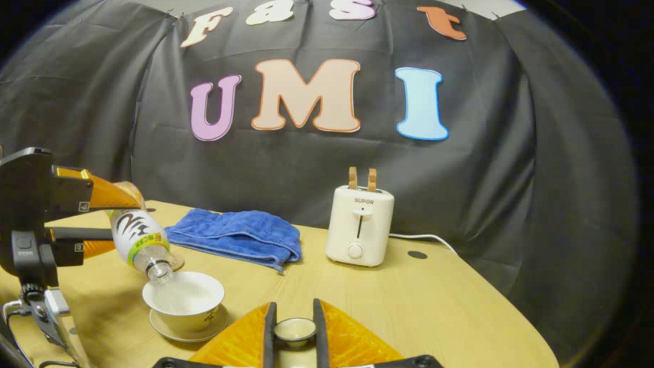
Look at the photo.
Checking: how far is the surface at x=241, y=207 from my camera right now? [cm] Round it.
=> 82 centimeters
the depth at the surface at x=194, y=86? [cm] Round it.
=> 82 centimeters
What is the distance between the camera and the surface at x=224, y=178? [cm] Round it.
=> 82 centimeters
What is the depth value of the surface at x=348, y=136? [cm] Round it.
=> 74 centimeters
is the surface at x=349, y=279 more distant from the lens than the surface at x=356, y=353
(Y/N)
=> Y
